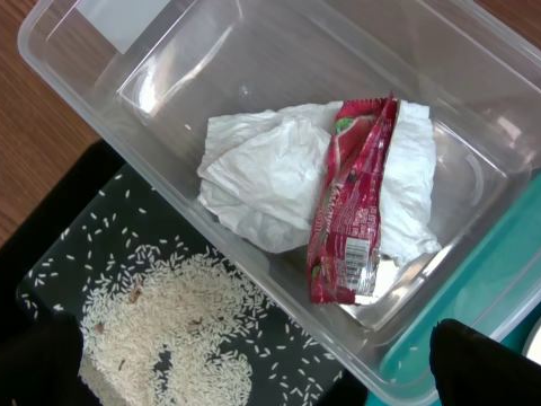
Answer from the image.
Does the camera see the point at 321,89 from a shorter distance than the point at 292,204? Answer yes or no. no
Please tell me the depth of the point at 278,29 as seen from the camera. 309 mm
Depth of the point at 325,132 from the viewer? 247 mm
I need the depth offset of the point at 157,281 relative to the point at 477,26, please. 98 mm
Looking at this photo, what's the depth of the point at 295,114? 267 mm
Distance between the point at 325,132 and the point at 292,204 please 54 mm
